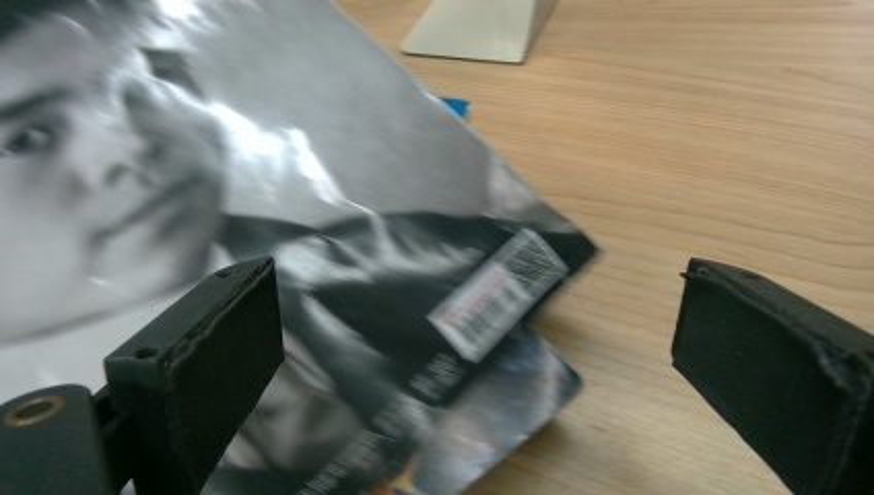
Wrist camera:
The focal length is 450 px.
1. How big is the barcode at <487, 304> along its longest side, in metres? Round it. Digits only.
0.04
